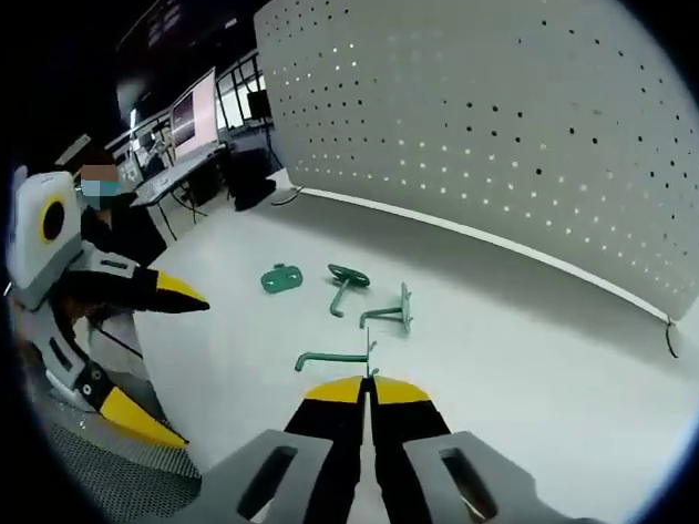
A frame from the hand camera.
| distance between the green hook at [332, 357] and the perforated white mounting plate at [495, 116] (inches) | 10.2 |
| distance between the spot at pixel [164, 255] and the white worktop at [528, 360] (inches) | 23.2 |
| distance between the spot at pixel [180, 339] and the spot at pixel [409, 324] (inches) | 10.0 |
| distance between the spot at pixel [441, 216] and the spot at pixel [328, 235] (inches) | 5.7 |
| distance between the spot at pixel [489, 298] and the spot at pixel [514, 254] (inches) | 3.2 |
